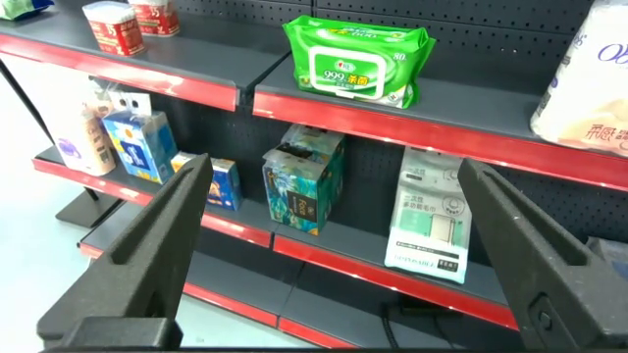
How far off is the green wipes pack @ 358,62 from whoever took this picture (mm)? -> 452 millimeters
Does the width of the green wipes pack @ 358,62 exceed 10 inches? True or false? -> false
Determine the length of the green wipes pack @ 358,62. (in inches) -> 7.4 inches
